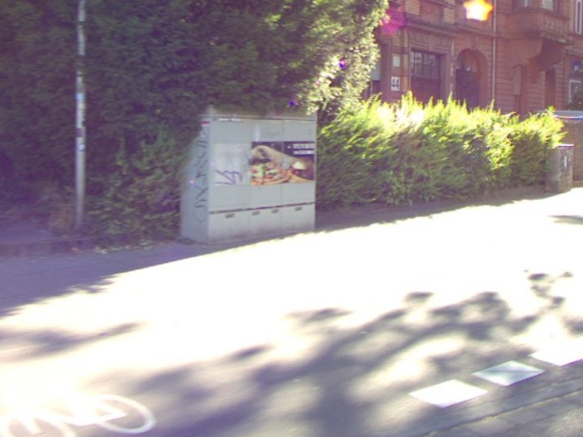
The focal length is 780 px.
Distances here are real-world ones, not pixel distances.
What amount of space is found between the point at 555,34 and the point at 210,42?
936 inches

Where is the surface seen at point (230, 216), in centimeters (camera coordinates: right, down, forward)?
(-73, -3, 918)

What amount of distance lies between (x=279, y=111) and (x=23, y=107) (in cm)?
314

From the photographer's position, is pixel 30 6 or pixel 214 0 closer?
pixel 30 6

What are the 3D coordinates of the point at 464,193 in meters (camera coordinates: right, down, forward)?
(3.08, -0.45, 14.30)

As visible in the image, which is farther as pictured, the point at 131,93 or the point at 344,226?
the point at 344,226

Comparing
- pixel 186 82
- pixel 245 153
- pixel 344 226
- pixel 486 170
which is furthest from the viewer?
pixel 486 170

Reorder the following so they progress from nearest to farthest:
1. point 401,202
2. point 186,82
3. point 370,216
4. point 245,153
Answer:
1. point 186,82
2. point 245,153
3. point 370,216
4. point 401,202

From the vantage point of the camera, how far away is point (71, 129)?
8724 millimetres

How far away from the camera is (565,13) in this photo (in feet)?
99.1

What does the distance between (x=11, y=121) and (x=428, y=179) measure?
23.7 ft

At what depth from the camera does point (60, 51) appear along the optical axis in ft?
27.8

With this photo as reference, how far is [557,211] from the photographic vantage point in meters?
13.4

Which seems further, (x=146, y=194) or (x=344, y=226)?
(x=344, y=226)

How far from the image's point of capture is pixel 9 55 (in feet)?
29.1

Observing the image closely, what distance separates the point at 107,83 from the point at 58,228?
165 centimetres

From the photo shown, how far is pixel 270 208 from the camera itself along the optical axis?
31.9ft

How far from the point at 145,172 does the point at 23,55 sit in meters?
2.00

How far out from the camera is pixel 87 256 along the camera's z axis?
7890mm

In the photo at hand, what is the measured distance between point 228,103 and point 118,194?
163 centimetres

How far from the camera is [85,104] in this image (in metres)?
8.43

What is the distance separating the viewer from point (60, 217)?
8908 millimetres

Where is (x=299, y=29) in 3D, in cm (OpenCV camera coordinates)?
(9, -225, 951)
